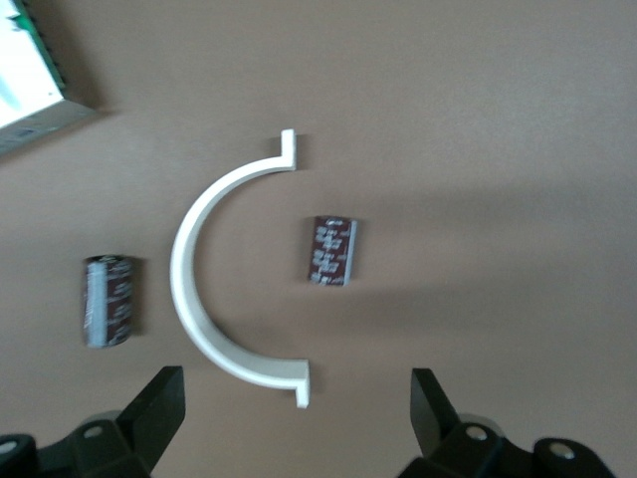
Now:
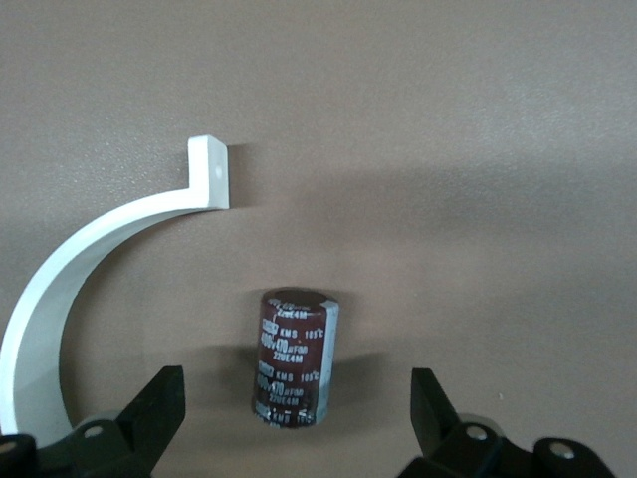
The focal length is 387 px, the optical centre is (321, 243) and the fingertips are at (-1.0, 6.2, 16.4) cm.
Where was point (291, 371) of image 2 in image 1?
[333, 253]
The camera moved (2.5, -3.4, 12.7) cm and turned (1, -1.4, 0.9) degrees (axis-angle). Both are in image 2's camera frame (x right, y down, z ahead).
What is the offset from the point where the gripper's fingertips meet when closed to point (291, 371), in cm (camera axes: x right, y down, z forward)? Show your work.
Same point in image 1: (333, 253)
Lens distortion: small
With the camera's turn undone = (333, 253) rotated by (-1, 1.4, -0.9) degrees = (343, 260)
Shift in y = 260 − 371 = -111 px
Pixels from centre = 260 − 243 = 17 px
Depth = (focal length × move down − pixels from centre × move ahead) ÷ shift = (387 × (-3.4) − 17 × 12.7) ÷ (-111) = (-1315.8 − 215.9) ÷ (-111) = -1531.7 ÷ (-111) = 13.8 cm
Right of the camera = (x − centre x) × depth ÷ focal length = (291 − 321) × 13.8 ÷ 387 = -1.1 cm
Down from the camera = (y − centre y) × depth ÷ focal length = (371 − 243) × 13.8 ÷ 387 = 4.6 cm
Offset = (right, down, depth) − fingertips = (-1.1, 4.6, 13.8) − (-1.0, 6.2, 16.4) = (-0.1, -1.6, -2.6) cm
Between the fingers? no
